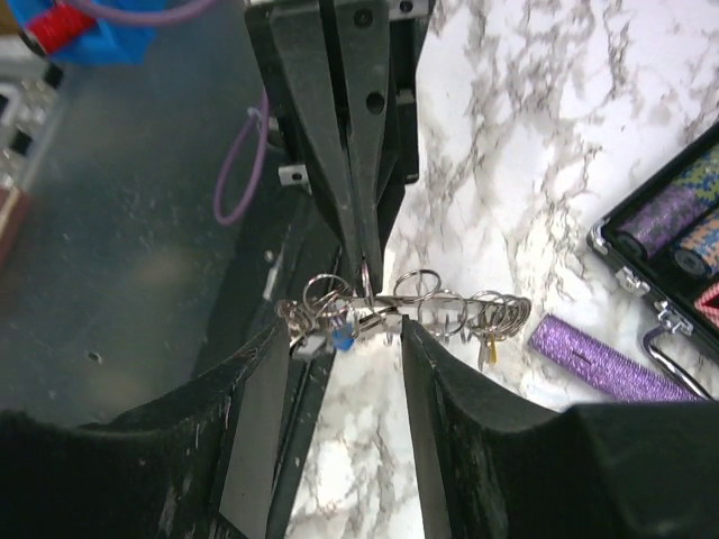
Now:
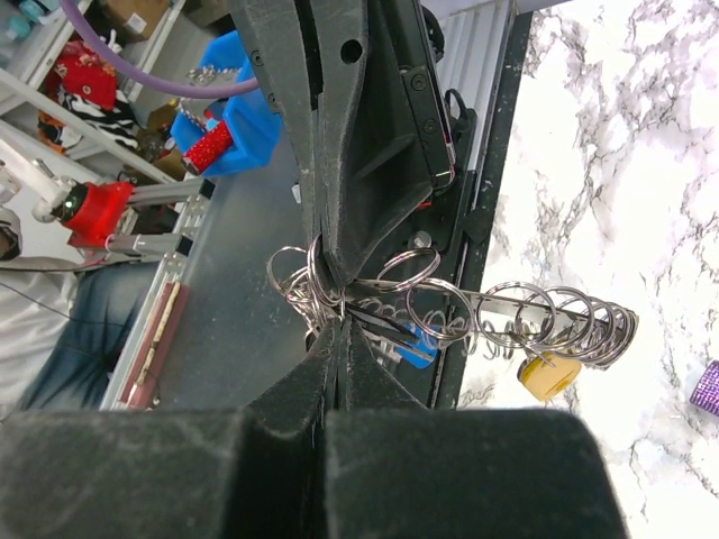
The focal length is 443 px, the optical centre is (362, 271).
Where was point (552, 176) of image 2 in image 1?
[443, 137]
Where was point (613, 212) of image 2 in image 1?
[491, 181]
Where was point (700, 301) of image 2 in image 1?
[544, 265]
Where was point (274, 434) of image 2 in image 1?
on the gripper
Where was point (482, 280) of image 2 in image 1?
hidden
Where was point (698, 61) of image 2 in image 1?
[572, 59]
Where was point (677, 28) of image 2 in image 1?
[561, 23]
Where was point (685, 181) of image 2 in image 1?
[548, 163]
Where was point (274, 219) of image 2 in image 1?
[147, 130]
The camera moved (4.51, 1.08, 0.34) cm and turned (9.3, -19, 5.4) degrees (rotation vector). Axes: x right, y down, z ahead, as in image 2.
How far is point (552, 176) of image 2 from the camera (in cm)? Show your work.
Match in image 1: (443, 137)
Lens distortion: small
With the camera's turn undone = (443, 137) rotated by (-9.3, 19, -5.4) degrees = (593, 187)
Parallax in x = 593 - 552 = 41 px
Pixels from centre = 593 - 362 = 231 px
Depth = (focal length * move right - pixels from centre * move ahead) / parallax = (443 * 4.51 - 231 * 0.34) / 41 = (1997.93 - 78.54) / 41 = 1919.39 / 41 = 46.8 cm
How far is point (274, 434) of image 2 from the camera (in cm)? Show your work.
Match in image 1: it moves with the camera, so can't triangulate
Depth ≈ 4.1 cm
